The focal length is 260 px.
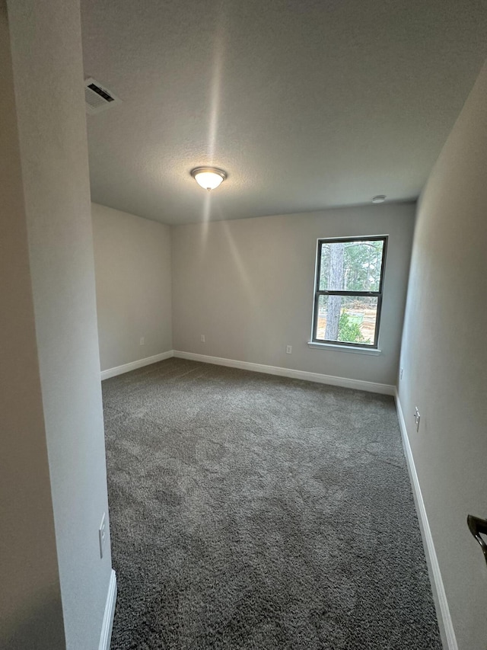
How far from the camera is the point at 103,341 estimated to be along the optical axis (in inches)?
149

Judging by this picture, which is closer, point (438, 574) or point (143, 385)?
point (438, 574)

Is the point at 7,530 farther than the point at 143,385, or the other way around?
the point at 143,385

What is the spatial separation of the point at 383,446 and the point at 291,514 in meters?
1.21

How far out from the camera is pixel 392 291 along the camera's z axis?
3.37 m

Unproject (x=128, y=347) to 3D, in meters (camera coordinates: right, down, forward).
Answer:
(-1.84, 0.35, 4.24)

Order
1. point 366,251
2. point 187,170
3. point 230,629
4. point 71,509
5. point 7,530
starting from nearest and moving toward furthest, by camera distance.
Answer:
point 7,530
point 71,509
point 230,629
point 187,170
point 366,251

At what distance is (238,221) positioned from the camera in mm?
4211

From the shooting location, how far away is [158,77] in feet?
4.41

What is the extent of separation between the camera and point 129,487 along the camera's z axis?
1854 mm

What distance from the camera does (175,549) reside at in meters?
1.42

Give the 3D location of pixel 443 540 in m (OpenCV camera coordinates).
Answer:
(0.92, 1.00, 1.22)

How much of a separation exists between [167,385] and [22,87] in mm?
3489

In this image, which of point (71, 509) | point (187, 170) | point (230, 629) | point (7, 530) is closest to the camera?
point (7, 530)

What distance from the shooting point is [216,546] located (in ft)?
4.70

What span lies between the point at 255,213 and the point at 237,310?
152 centimetres

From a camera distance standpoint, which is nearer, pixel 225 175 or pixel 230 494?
pixel 230 494

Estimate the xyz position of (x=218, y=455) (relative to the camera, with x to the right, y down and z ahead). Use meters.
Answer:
(-0.21, 1.09, 2.21)

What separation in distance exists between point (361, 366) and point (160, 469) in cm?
284

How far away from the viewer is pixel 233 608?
116 centimetres

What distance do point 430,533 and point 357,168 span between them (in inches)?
104

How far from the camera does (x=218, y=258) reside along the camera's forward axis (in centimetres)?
445

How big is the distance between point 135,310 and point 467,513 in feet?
14.1
